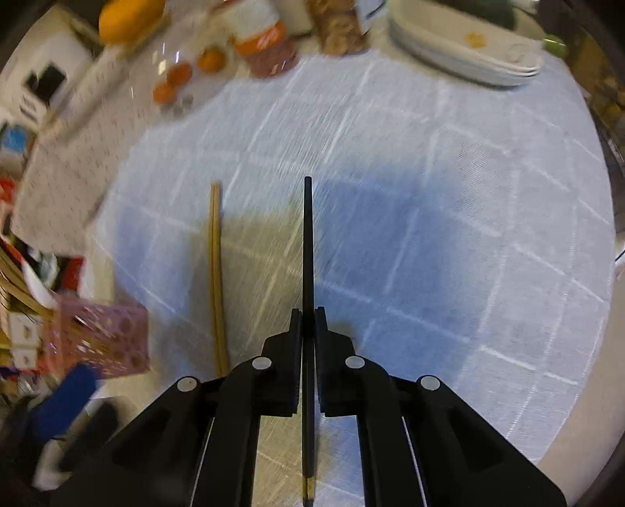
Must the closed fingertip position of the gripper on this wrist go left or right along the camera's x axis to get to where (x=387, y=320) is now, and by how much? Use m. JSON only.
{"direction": "right", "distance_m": 0.047}

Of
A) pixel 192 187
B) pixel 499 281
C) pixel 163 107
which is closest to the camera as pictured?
pixel 499 281

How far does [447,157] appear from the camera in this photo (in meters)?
0.139

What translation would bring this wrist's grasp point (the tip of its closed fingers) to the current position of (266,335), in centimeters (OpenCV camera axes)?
(-2.9, 1.6, 2.7)

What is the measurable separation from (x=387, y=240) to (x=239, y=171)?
0.426ft

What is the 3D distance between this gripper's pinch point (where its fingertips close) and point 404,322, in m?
0.056

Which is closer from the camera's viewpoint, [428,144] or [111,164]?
[428,144]

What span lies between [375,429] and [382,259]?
108mm

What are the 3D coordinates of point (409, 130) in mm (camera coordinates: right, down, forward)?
(75, -96, 150)

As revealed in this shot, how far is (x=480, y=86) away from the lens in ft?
0.443

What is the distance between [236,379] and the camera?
0.069 metres

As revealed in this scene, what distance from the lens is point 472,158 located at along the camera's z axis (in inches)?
5.25

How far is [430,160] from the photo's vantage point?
143 millimetres

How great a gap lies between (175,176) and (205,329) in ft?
0.513

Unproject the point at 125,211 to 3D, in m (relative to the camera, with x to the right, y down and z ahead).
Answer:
(-0.230, -0.059, 0.235)

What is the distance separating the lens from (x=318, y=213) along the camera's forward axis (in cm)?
16.0

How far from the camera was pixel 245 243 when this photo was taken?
0.566 feet

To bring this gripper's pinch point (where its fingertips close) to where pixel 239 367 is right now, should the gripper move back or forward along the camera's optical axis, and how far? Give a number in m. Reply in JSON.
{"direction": "back", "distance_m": 0.054}

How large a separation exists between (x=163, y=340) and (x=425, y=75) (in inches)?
13.51

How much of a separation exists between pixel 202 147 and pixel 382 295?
21.3 cm

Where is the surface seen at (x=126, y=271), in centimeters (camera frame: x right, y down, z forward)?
(-20.4, 1.5, 21.4)

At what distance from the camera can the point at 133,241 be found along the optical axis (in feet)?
0.711

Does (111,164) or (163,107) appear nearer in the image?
(163,107)

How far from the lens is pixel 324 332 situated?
0.101m

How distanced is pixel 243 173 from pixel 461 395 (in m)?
0.230

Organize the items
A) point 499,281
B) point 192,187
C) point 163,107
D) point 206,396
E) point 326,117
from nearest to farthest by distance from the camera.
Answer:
point 206,396 → point 499,281 → point 326,117 → point 192,187 → point 163,107
